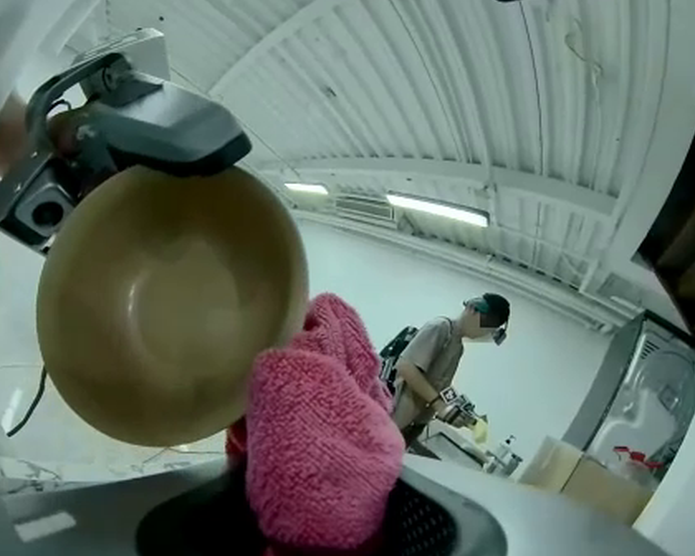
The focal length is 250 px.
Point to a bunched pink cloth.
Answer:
(315, 447)

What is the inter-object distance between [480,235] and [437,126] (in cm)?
161.8

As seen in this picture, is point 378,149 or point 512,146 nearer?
point 512,146

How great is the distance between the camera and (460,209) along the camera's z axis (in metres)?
2.336

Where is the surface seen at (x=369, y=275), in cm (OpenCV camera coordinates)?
(37.2, -4.6, 420.0)

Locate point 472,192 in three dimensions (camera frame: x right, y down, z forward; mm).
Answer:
(1335, -947, 2597)

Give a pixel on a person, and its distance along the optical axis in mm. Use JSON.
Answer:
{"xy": [437, 366], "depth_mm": 1221}

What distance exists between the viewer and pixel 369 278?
13.683 ft

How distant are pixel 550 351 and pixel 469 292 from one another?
1272 mm

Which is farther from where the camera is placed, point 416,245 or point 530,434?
point 416,245

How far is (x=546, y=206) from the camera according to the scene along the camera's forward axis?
80.03 inches

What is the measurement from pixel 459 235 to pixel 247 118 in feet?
11.801

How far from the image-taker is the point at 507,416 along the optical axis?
2389 millimetres

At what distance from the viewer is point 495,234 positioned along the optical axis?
2.951 m

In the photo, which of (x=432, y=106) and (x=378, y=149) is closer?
(x=432, y=106)

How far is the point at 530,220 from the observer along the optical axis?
2.341 m

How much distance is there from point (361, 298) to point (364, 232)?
3.782 feet

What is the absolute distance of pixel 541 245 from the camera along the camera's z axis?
2517mm

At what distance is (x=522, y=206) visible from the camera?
2.253 metres
